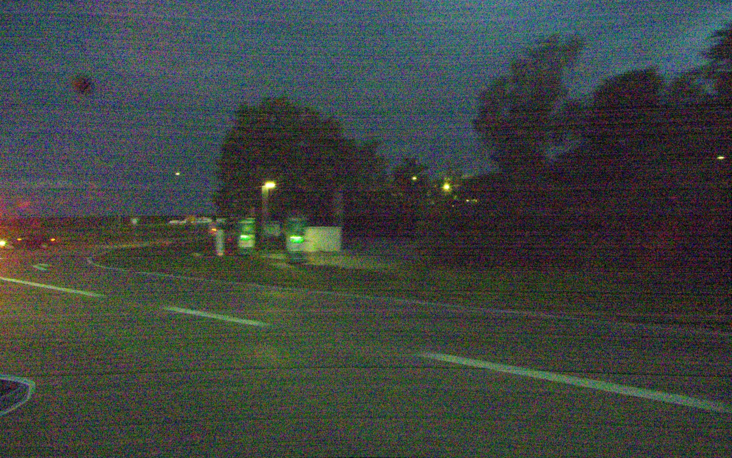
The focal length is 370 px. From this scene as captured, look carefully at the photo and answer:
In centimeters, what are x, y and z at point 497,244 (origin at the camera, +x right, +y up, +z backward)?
(427, -27, -1222)

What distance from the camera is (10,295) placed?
29.7ft

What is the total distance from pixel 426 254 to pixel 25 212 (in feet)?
101

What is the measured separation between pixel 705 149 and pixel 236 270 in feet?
50.2

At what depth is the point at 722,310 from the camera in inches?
308

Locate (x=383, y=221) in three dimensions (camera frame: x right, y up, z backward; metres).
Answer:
(2.21, 1.77, -49.31)

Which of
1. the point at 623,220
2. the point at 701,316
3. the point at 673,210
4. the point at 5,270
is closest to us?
the point at 701,316

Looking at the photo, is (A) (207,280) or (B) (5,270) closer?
(A) (207,280)

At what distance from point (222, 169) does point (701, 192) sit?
3368 cm

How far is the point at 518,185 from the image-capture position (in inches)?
486

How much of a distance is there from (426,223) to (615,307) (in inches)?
260

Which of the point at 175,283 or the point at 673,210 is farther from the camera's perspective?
the point at 175,283

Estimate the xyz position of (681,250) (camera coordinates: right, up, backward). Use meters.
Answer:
(8.28, -0.36, -9.84)

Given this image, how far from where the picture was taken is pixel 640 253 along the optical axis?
10.3m

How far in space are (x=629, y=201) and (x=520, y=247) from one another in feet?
10.4

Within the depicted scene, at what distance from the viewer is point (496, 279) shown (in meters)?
10.4

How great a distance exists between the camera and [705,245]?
9.19 meters

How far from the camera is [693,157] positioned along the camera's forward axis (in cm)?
1005

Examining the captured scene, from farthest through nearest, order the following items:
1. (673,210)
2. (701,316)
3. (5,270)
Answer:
(5,270) → (673,210) → (701,316)

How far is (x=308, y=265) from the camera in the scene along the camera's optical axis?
15.8 metres

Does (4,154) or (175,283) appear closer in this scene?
(175,283)

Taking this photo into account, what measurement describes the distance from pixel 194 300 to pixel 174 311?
4.26 feet

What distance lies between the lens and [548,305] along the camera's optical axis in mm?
8278
